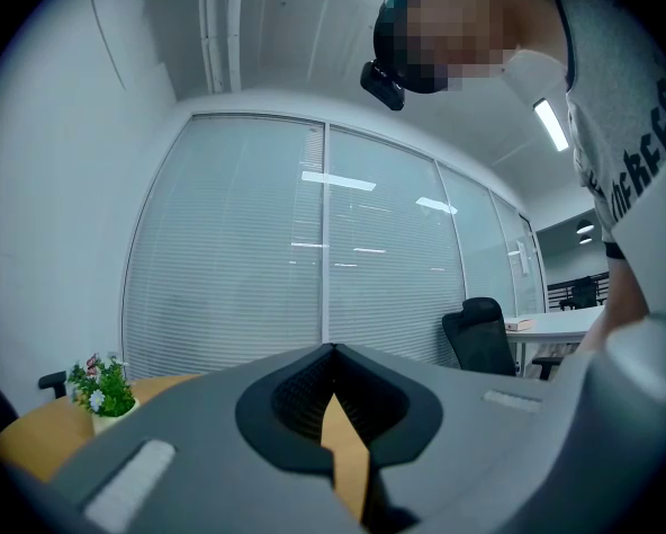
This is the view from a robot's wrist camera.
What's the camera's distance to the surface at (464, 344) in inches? 31.4 inches.
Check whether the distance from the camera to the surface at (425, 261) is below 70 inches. Yep.
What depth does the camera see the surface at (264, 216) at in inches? 31.4 inches.
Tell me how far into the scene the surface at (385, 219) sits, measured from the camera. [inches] 38.5 inches.
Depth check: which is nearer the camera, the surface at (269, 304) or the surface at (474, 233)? The surface at (269, 304).
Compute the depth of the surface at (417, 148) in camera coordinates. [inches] 49.4 inches.
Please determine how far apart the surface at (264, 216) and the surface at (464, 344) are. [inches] 51.4 inches.
